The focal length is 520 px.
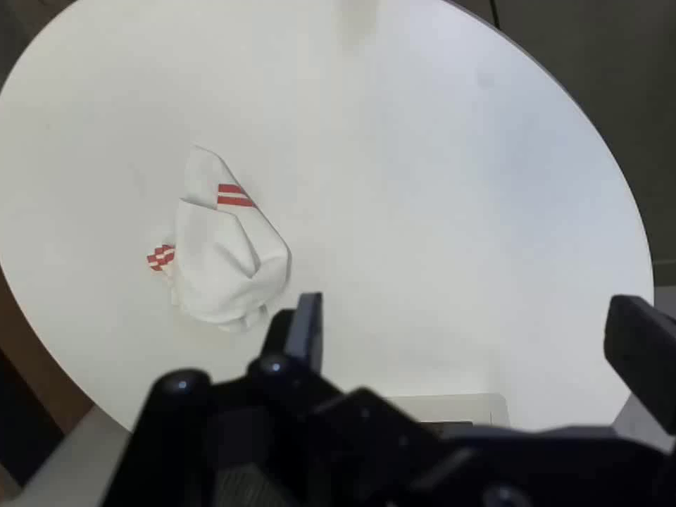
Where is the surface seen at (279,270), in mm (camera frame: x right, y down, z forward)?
(-72, 20, 643)

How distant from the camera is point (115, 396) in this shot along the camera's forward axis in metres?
0.941

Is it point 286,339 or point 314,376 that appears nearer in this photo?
point 314,376

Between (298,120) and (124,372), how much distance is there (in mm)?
577

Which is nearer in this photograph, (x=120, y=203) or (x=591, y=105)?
(x=120, y=203)

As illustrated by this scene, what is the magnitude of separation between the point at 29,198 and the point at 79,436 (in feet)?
3.038

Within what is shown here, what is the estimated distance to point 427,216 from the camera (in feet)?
1.908

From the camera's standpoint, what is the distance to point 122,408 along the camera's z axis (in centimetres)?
95.6

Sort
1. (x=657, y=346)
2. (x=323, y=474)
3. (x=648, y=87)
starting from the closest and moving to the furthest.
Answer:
(x=323, y=474)
(x=657, y=346)
(x=648, y=87)

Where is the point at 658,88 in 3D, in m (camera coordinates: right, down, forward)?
(0.701, -0.362, 1.098)

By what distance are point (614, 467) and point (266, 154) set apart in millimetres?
541

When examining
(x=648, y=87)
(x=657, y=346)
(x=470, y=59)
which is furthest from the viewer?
(x=648, y=87)

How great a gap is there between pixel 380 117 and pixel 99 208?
40.7 centimetres

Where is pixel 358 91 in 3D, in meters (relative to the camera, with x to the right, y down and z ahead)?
(0.021, -0.164, 0.523)

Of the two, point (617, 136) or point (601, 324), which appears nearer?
point (601, 324)

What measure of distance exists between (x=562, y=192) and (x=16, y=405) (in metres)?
1.325

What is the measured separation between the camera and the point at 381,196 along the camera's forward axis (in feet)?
1.908

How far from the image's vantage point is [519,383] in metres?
0.681

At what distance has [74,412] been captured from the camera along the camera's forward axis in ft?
4.703

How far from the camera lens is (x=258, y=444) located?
4.54 inches

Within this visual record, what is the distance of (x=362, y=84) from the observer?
51.7 centimetres

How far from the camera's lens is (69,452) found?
1.372 meters

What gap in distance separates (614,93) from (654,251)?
1.466 feet
